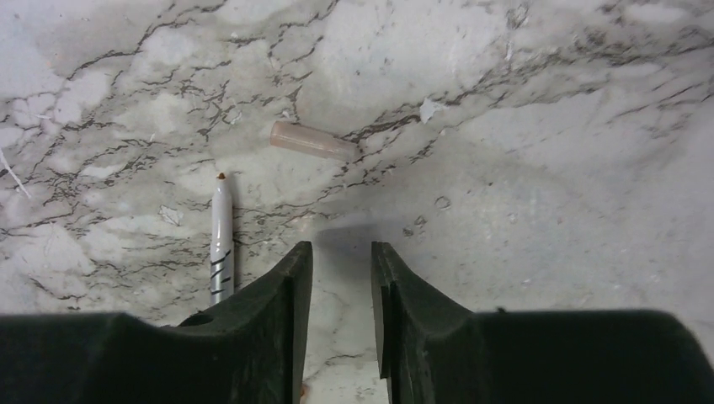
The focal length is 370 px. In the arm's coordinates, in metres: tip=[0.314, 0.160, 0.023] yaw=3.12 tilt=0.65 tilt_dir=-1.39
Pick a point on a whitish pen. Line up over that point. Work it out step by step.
Whitish pen: at (221, 205)
Where the gripper would land: (347, 241)
Gap right in the image: about -0.051 m
Gap up in the image: about 0.017 m
Image right, in the arm's axes = (cos(yaw), sin(yaw)) = (cos(3.12), sin(3.12)) = (-1.000, 0.022)
Image up, in the arm's axes = (-sin(yaw), cos(yaw)) = (-0.022, -1.000)
Move = gap right * image right + gap up * image up = -0.051 * (-1.000, 0.022) + 0.017 * (-0.022, -1.000) = (0.051, -0.018) m
New position = tip + move = (0.314, 0.160) + (0.051, -0.018) = (0.365, 0.142) m
Length of the move = sqrt(0.051^2 + (-0.018)^2) = 0.054 m
Lined up before the move (within 0.02 m)? 0.054 >= 0.02, so no
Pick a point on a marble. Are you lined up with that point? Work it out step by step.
Marble: at (521, 108)
Where the gripper would land: (347, 241)
Gap right in the image: about 0.067 m
Gap up in the image: about 0.055 m
Image right, in the arm's axes = (cos(yaw), sin(yaw)) = (cos(3.12), sin(3.12)) = (-1.000, 0.022)
Image up, in the arm's axes = (-sin(yaw), cos(yaw)) = (-0.022, -1.000)
Move = gap right * image right + gap up * image up = 0.067 * (-1.000, 0.022) + 0.055 * (-0.022, -1.000) = (-0.068, -0.054) m
New position = tip + move = (0.314, 0.160) + (-0.068, -0.054) = (0.246, 0.106) m
Length of the move = sqrt((-0.068)^2 + (-0.054)^2) = 0.087 m
Lined up (within 0.02 m)? 0.087 >= 0.02, so no
